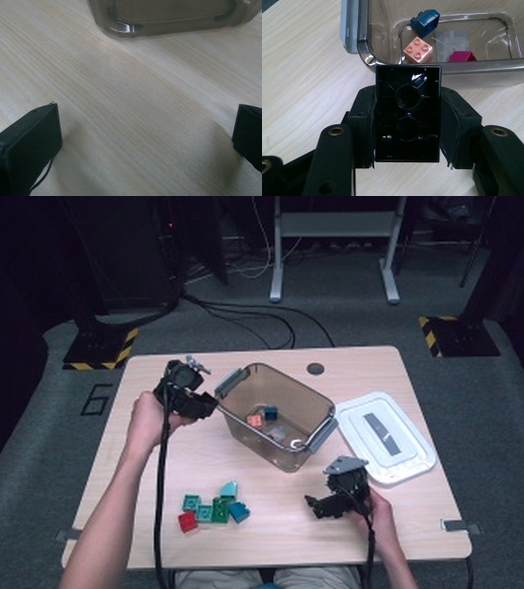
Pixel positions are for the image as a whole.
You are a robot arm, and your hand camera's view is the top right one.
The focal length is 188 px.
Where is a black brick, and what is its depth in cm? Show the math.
Pixel: (407, 114)
Edge pixels: (406, 162), (409, 66)
Span in the image = √((409 − 406)² + (162 − 66)²) = 96 px
Real span ≈ 4.8 cm
Distance from the camera = focal length × real span / span in the image = 188 × 4.8 / 96 = 9.4 cm
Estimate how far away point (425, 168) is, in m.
0.260
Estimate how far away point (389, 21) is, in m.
0.306
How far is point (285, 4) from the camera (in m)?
0.362
